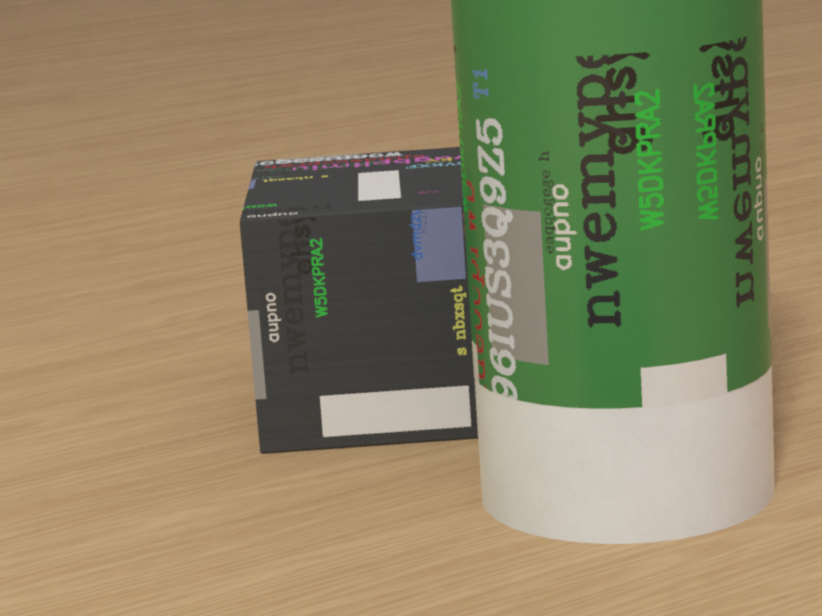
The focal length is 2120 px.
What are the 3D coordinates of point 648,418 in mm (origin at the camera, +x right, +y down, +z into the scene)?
(66, 31, 587)

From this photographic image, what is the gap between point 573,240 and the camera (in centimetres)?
57.7

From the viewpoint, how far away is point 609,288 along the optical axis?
57.8cm

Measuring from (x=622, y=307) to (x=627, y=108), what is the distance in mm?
55

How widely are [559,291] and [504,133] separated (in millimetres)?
46

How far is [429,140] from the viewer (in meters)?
1.256

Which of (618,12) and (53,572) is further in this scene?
(53,572)

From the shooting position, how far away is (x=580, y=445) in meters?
0.592

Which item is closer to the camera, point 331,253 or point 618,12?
point 618,12

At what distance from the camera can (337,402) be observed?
0.693m

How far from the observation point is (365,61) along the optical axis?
1616 mm

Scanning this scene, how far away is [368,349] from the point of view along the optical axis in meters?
0.688

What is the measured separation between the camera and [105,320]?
2.907 feet

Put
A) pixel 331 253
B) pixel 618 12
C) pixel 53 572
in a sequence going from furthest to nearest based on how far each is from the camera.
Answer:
pixel 331 253 → pixel 53 572 → pixel 618 12

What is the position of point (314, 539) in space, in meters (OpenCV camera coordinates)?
(-0.028, 0.068, 0.617)

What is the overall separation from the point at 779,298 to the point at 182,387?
0.243m

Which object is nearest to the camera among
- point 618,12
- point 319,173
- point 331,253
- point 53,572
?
point 618,12

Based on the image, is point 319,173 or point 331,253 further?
point 319,173

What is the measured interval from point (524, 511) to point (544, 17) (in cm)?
14.3

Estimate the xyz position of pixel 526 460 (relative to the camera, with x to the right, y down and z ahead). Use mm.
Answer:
(33, 44, 603)

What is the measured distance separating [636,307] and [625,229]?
2.2cm

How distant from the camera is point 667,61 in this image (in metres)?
0.564

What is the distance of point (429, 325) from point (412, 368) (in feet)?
0.051
